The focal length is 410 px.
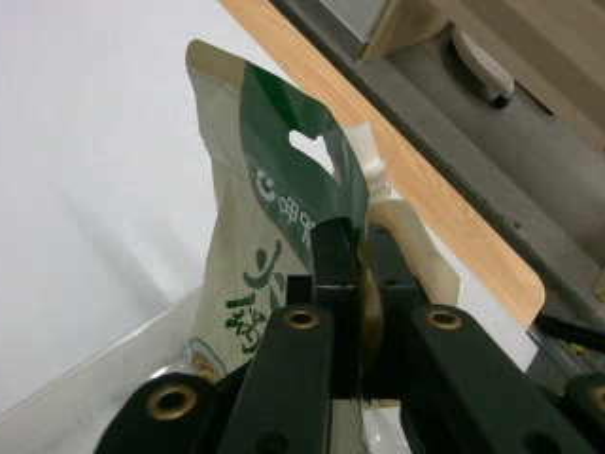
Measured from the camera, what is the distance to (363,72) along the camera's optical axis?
1.516 m

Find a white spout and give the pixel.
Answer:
(371, 169)

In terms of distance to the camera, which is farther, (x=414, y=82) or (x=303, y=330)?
(x=414, y=82)

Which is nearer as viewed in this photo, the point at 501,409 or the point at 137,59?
the point at 501,409

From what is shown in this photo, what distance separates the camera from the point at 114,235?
10.48 inches

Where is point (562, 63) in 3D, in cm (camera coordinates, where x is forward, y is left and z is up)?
(110.7, -71.6, 45.0)

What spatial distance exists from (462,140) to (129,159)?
4.658 feet

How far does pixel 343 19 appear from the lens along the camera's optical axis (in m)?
1.500

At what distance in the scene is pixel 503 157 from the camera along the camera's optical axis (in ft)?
5.006

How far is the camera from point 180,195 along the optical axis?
29.7cm

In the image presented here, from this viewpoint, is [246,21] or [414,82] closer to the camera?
[246,21]

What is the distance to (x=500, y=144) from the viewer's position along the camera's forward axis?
1.563m

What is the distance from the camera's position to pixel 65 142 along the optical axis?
0.288m

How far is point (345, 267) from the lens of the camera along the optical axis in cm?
8.5

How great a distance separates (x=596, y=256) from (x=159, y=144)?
1602mm

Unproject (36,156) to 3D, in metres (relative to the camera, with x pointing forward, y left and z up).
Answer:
(0.277, 0.177, 0.047)

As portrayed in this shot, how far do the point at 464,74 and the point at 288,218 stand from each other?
73.31 inches

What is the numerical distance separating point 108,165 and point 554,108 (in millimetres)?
1277
